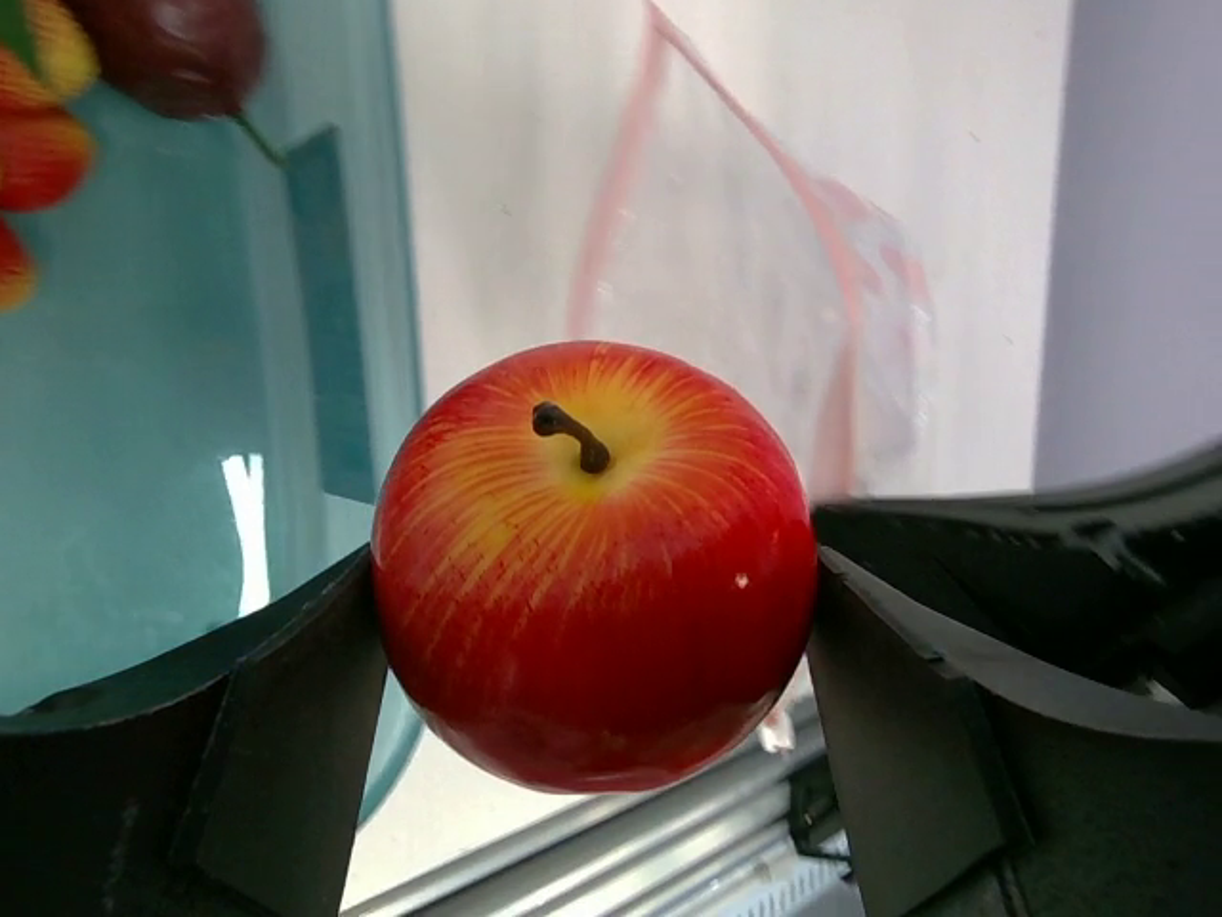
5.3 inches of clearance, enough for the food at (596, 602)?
Yes
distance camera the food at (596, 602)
About 4 inches
